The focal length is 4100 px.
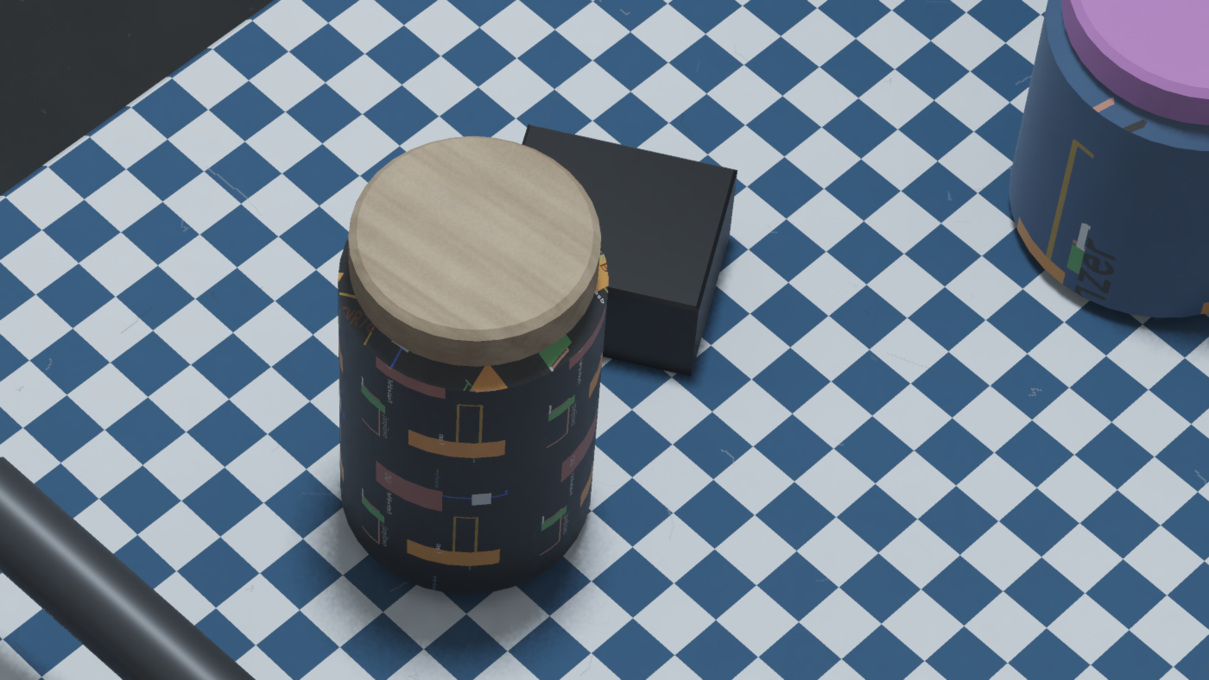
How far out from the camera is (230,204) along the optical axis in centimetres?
116.6

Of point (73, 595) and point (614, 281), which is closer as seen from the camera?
point (73, 595)

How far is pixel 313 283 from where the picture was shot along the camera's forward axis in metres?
1.152

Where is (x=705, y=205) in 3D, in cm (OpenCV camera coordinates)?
(2.8, -3.7, 113.2)

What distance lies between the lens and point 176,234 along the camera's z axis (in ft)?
3.803

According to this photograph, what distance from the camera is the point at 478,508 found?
105.5 centimetres

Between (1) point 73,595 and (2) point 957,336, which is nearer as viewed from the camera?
(1) point 73,595

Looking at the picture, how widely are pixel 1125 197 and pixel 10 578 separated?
0.318 m

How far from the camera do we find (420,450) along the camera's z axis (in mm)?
1036

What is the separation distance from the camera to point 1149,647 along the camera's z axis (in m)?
1.097

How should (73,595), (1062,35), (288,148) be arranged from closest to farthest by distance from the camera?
(73,595) < (1062,35) < (288,148)

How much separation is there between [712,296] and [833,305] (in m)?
0.035

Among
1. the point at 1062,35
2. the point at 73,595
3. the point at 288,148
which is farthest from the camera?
the point at 288,148

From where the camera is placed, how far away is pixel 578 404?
1.040 m

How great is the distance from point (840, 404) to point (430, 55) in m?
0.166

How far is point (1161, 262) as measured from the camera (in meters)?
1.130

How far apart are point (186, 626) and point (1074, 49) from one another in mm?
284

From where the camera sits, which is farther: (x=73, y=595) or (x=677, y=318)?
(x=677, y=318)

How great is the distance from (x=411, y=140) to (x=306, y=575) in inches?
5.86

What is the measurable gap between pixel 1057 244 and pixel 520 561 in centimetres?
18.3

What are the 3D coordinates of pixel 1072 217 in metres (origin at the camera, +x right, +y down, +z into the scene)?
(0.129, -0.034, 1.132)

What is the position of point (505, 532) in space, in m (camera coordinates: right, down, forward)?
(-0.026, 0.050, 1.067)

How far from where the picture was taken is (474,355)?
100.1 centimetres
